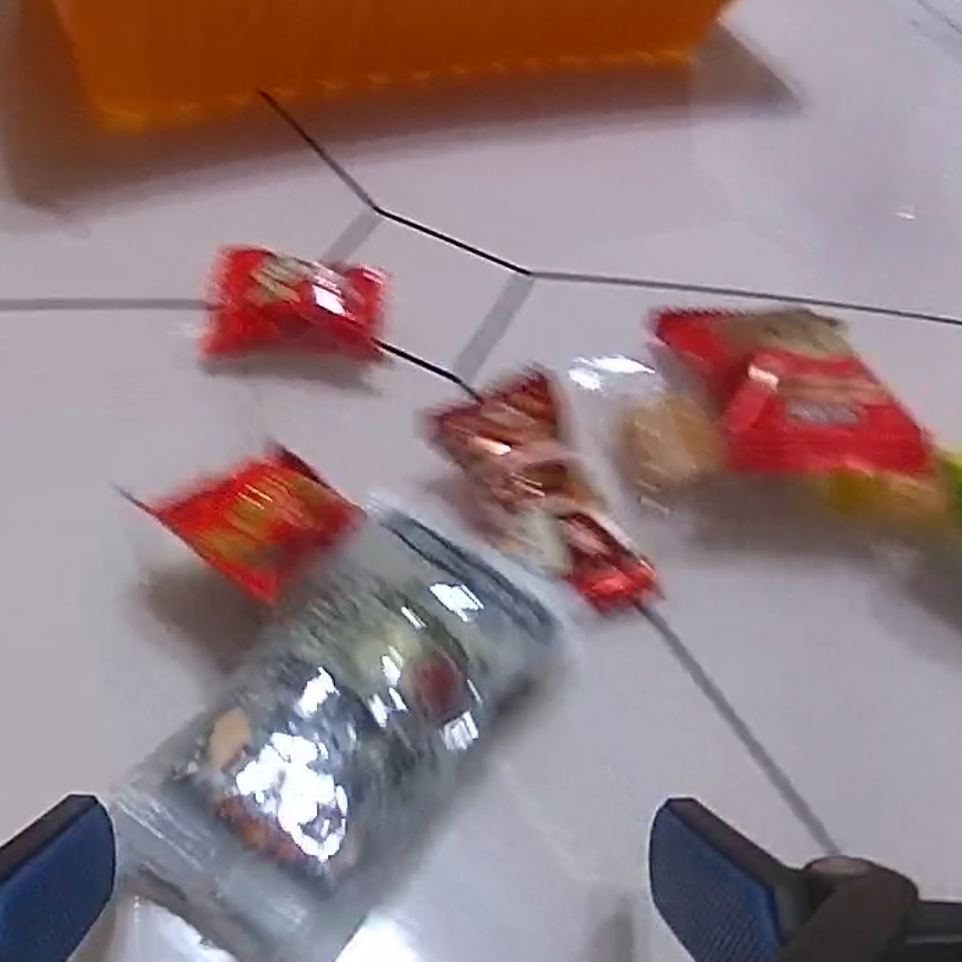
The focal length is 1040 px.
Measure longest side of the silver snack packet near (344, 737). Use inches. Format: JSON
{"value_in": 3.4}
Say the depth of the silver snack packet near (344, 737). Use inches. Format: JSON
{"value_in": 6.6}
